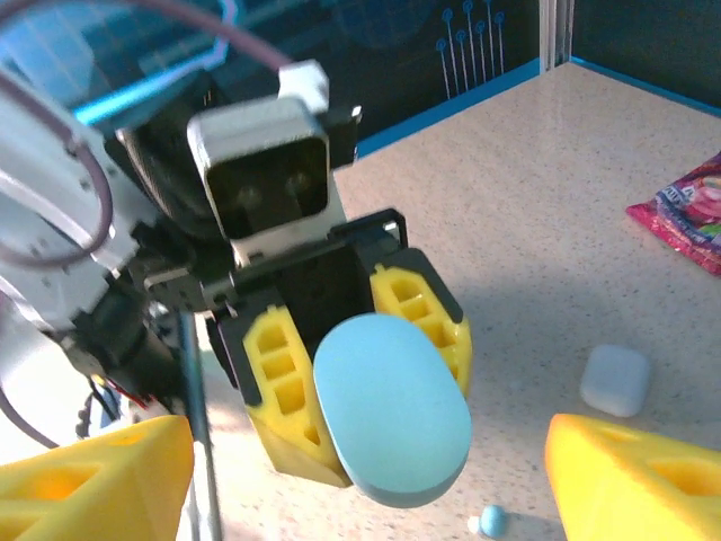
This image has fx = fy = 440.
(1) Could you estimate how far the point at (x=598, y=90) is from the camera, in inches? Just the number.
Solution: 26.1
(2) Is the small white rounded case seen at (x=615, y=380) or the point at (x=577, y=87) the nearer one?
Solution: small white rounded case seen at (x=615, y=380)
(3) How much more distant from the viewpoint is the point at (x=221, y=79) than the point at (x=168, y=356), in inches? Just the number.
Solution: 5.8
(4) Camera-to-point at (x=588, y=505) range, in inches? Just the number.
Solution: 3.0
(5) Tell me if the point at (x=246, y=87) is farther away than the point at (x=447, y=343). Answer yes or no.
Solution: Yes.
